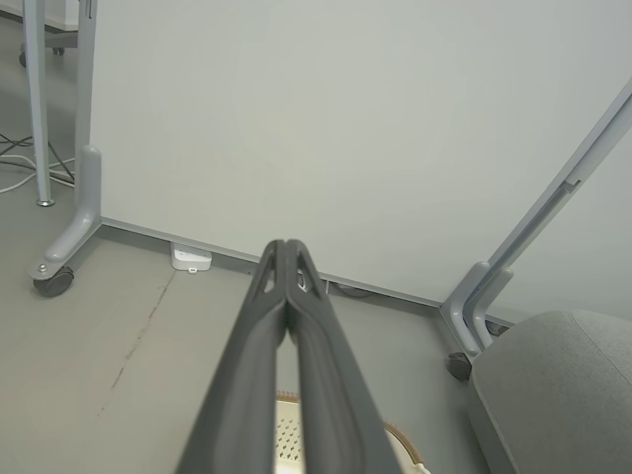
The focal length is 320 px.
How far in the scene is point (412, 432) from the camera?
655 mm

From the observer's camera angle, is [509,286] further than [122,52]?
Yes

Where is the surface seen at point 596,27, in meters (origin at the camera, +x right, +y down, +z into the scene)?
(0.500, -0.372, 0.561)

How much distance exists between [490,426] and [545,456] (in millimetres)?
117

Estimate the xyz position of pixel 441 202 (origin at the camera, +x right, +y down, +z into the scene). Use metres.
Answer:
(0.284, -0.079, 0.743)

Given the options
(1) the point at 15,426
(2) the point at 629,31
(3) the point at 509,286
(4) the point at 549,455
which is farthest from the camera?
(3) the point at 509,286

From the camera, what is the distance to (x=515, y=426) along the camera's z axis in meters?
0.55

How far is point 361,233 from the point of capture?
2.546 ft

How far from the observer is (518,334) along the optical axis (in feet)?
2.03

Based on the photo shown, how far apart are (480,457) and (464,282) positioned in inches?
15.58

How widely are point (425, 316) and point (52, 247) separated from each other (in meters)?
0.95

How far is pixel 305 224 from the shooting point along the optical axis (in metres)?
0.75

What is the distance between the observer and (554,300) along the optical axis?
94.4 centimetres

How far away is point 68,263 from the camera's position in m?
0.66

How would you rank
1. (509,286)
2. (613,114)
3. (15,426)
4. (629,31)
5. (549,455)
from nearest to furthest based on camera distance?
(15,426), (549,455), (629,31), (613,114), (509,286)

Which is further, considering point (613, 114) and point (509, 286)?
point (509, 286)

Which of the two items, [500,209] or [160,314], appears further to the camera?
[500,209]

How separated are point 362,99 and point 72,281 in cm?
69.3

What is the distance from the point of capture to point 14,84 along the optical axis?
49.42 inches

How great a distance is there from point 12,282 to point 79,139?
0.31 metres

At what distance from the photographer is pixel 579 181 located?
734 millimetres

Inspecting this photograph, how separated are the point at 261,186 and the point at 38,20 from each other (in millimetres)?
571

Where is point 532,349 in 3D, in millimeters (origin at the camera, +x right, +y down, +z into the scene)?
(372, 194, 572)
